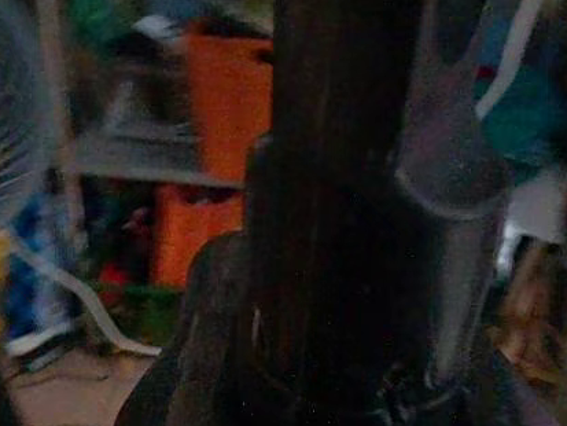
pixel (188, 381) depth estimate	0.061 m.
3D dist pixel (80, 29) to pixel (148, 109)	0.152 m.
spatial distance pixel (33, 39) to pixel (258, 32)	0.331 m.
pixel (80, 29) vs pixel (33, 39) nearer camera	Pixel (33, 39).
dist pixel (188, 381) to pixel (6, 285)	0.995 m.
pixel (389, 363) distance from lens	0.053 m.
